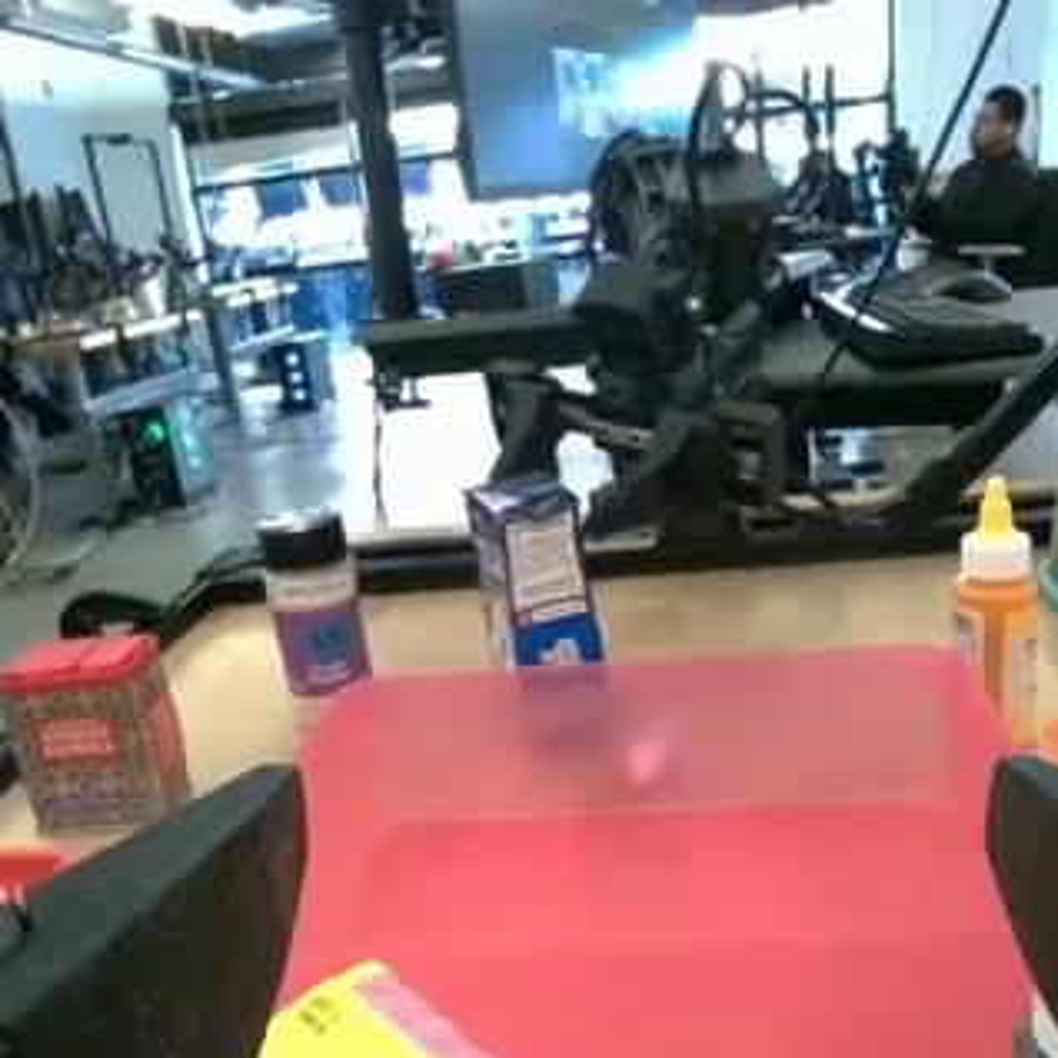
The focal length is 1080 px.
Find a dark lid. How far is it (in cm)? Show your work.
Position in the image: (307, 533)
Edges: (259, 547), (344, 533)
Size in pixels = √((344 − 259)² + (547 − 533)²) = 86 px
Actual size ≈ 4.6 cm
Depth = focal length × actual size / size in pixels = 1080 × 4.6 / 86 = 57.8 cm
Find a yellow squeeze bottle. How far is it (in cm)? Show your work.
Position in the image: (993, 587)
Edges: (956, 614), (1036, 608)
Size in pixels = √((1036 − 956)² + (614 − 608)²) = 80 px
Actual size ≈ 3.2 cm
Depth = focal length × actual size / size in pixels = 1080 × 3.2 / 80 = 43.2 cm
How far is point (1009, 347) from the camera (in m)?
1.013
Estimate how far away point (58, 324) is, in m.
4.427
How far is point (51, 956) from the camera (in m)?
0.067
